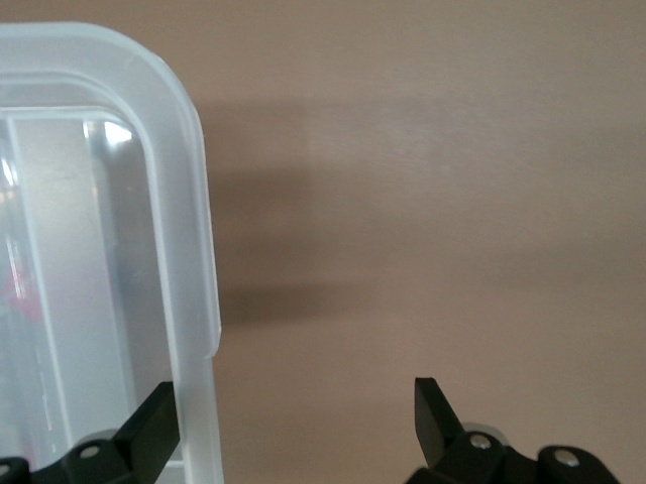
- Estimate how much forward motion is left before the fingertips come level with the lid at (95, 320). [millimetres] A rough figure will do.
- approximately 90 millimeters
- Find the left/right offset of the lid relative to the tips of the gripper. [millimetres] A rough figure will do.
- left: 138 millimeters
